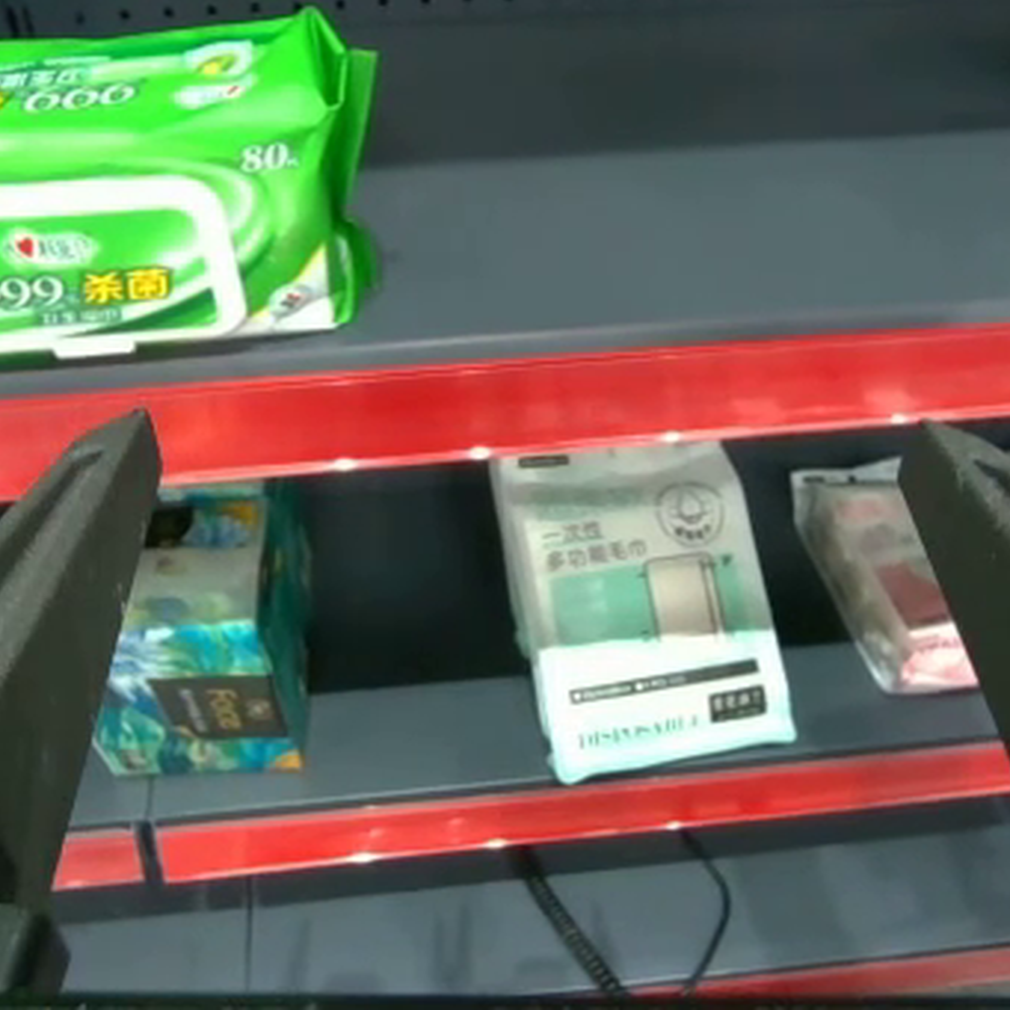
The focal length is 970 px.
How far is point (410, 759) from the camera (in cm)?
70.9
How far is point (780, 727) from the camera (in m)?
0.687
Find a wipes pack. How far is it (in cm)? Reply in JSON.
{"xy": [39, 188], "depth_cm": 30.6}
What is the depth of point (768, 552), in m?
0.811
